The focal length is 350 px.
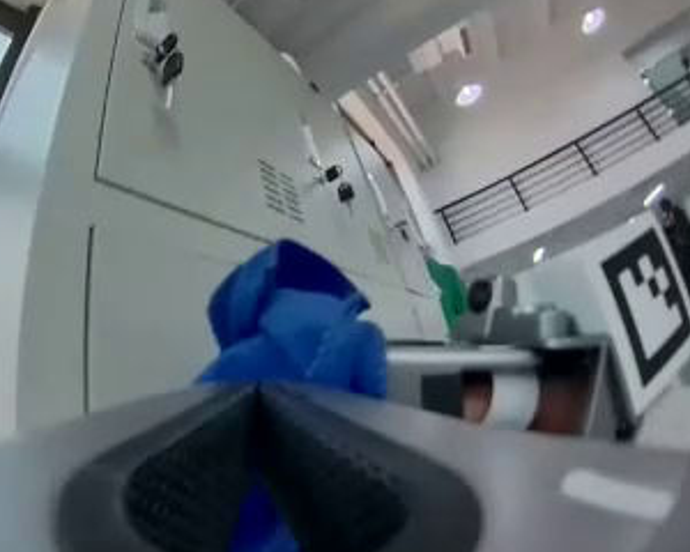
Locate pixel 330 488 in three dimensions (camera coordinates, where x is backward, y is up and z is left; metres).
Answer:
(-0.087, -0.055, 0.001)

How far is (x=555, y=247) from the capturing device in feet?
20.444

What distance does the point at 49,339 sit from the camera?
0.369ft

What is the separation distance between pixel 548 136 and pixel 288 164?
697.5 centimetres

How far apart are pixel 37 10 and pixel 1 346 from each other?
1483 mm

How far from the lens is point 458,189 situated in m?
6.568

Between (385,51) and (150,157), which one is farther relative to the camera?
(385,51)

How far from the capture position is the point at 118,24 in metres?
0.196

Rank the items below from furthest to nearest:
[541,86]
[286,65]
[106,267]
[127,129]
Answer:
[541,86] > [286,65] > [127,129] > [106,267]

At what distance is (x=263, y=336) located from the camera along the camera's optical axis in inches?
4.97

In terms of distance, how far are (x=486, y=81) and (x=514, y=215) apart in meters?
2.431

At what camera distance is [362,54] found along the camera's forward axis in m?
1.551

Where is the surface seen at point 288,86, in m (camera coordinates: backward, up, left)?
(-0.522, 0.317, 0.082)

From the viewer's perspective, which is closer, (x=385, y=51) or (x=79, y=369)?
(x=79, y=369)

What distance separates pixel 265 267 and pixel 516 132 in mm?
7193

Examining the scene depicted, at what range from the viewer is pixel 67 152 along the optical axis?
5.45 inches

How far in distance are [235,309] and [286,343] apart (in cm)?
2.6

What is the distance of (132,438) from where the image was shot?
0.068 meters

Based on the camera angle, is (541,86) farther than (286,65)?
Yes

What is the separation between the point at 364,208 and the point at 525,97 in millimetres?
6912

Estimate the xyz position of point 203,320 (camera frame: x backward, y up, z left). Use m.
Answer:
(-0.200, -0.030, 0.084)

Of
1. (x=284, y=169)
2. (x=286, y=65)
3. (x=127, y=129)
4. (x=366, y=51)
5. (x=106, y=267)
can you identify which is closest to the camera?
(x=106, y=267)

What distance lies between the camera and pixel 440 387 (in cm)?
12.4
